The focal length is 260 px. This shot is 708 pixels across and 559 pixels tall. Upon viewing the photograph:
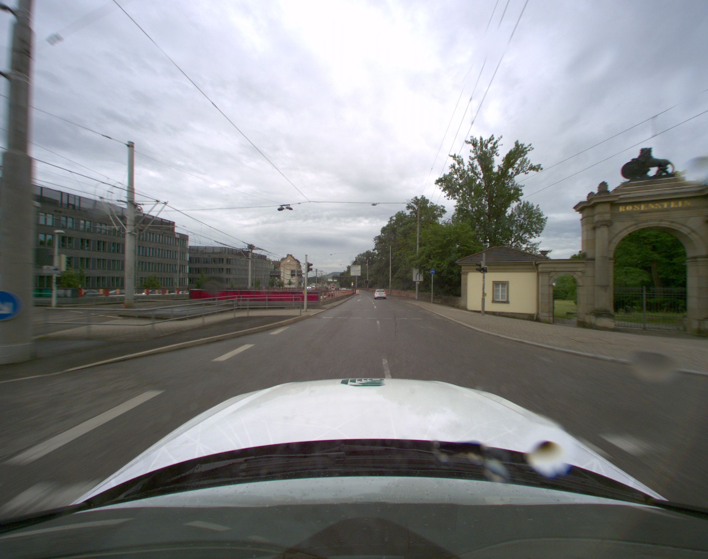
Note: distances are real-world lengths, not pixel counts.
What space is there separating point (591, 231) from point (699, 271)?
221 inches

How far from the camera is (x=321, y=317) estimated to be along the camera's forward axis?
42.6 ft

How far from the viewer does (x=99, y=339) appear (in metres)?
7.57

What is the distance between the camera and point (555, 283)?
1874 cm

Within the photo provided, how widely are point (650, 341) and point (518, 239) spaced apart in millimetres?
33657

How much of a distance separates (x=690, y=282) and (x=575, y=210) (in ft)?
24.2

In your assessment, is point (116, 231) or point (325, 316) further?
point (116, 231)

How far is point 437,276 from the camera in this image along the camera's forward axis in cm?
2750

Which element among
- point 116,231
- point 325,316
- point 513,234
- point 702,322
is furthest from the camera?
point 513,234

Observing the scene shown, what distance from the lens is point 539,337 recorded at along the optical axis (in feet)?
23.1

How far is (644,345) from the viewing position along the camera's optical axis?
6.08 m

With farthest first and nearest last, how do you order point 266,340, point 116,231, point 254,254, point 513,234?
point 254,254, point 513,234, point 116,231, point 266,340

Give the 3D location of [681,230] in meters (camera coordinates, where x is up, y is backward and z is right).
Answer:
(2.80, -15.77, 19.21)

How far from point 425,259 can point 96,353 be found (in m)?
27.6

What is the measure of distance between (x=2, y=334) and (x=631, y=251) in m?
47.9

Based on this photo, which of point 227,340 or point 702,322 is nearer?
point 227,340

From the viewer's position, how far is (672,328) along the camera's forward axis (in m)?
19.1

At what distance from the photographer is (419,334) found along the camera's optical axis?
26.0 ft

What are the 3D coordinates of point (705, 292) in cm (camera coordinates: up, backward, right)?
(-85, -1528, 1997)

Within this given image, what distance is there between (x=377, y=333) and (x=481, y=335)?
300cm

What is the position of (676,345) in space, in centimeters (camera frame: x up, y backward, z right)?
(-157, -623, 748)

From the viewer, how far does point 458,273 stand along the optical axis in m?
26.8

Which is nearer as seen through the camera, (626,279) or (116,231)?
(116,231)
